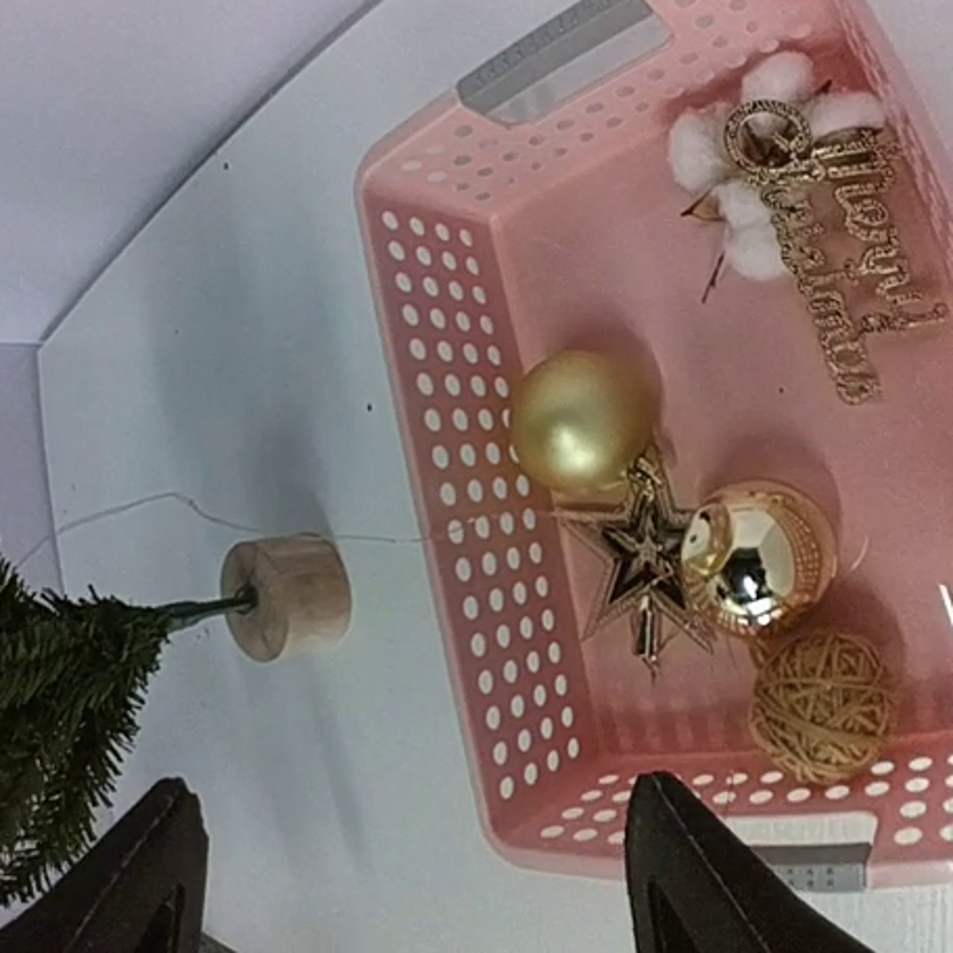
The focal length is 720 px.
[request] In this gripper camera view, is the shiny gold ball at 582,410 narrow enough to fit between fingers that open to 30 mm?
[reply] No.
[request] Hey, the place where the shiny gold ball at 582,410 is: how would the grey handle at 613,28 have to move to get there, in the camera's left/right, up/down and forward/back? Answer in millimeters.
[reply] 6 mm to the left, then 131 mm down, then 53 mm forward.
